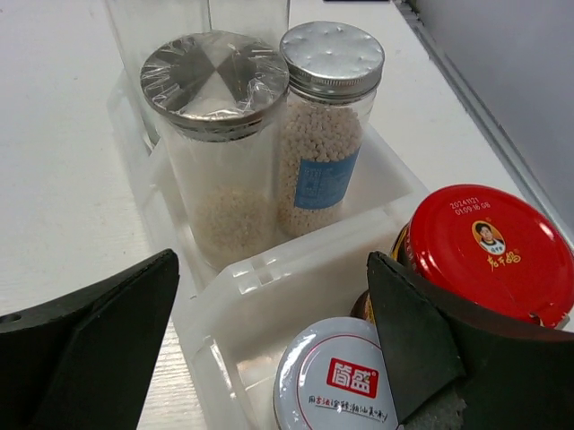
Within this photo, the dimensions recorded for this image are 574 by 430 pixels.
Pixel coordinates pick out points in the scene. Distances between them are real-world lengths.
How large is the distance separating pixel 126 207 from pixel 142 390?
0.218m

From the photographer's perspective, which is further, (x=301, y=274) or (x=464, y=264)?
(x=301, y=274)

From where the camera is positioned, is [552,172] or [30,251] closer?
[30,251]

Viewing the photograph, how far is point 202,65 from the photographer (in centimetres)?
16.8

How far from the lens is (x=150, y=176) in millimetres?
269

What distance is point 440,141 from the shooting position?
374mm

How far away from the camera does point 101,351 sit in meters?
0.089

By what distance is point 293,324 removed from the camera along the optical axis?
0.238 meters

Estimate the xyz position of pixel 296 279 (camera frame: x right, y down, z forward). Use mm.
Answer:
(5, 35, 205)

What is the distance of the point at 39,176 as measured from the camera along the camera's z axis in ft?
1.027

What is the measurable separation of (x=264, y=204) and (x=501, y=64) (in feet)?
1.340

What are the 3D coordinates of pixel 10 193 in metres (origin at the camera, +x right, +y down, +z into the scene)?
(-0.240, -0.023, 0.300)

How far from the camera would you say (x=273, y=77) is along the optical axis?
167 millimetres

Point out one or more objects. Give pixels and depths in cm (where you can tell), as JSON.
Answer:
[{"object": "film-wrapped shaker", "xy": [213, 76]}, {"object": "red-lidded jar", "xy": [490, 242], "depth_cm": 13.7}, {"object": "white tray", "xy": [296, 259], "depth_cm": 20.5}, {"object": "blue-labelled shaker", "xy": [332, 59], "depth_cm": 18.1}, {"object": "white-lidded jar", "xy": [336, 382], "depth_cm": 14.4}]

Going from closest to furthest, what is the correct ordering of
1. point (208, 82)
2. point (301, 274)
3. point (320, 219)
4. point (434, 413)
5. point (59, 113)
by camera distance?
1. point (434, 413)
2. point (208, 82)
3. point (301, 274)
4. point (320, 219)
5. point (59, 113)

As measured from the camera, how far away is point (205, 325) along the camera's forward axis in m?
0.207

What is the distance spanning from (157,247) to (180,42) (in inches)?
5.44

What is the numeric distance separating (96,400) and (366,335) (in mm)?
108
